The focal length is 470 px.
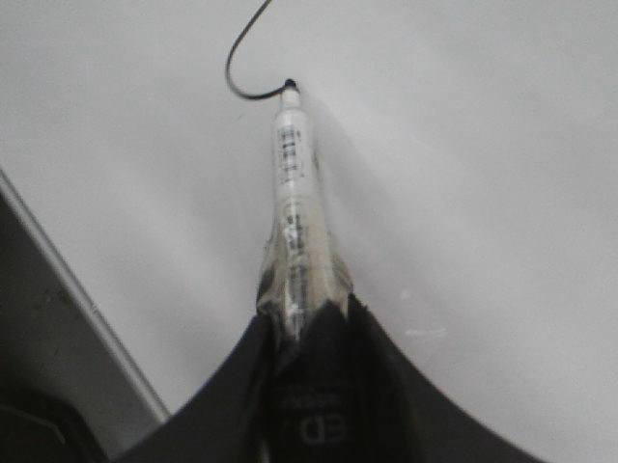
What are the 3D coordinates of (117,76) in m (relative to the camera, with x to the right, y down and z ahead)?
(-0.089, -0.068, 0.227)

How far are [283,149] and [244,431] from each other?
0.107 meters

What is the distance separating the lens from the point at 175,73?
21.8 centimetres

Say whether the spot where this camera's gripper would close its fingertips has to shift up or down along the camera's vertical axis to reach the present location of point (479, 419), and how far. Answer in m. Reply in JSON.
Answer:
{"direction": "down", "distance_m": 0.042}

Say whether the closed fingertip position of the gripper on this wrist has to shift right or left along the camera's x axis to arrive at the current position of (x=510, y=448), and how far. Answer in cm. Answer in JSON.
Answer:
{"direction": "right", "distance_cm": 2.5}

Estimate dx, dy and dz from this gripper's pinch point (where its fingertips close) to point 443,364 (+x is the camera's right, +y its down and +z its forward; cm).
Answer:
(4.9, 2.2, 6.4)

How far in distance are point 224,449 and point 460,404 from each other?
0.141m

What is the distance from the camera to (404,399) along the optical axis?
0.076 meters

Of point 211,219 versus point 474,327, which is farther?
point 211,219

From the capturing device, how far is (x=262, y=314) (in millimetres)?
117

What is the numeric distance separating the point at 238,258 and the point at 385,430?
0.482ft

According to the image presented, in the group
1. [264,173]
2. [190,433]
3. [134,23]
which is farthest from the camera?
[134,23]

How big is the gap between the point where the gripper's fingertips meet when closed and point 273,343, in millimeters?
15

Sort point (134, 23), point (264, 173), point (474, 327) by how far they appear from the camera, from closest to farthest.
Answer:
point (474, 327)
point (264, 173)
point (134, 23)

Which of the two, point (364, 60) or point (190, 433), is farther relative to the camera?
point (364, 60)

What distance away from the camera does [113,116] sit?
9.01 inches

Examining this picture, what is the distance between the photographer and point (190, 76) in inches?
8.45

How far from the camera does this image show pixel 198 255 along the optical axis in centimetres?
21.5

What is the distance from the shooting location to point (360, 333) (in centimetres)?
10.4

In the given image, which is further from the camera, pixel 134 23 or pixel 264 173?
pixel 134 23

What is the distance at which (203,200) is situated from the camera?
0.214m

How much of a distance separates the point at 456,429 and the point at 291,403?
0.082 feet

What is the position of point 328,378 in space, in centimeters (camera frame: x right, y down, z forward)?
(0.4, 2.8, 8.3)

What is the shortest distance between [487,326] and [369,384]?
107 mm

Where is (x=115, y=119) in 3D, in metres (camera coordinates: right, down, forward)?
(-0.091, -0.048, 0.228)

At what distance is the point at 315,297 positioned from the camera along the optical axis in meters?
0.121
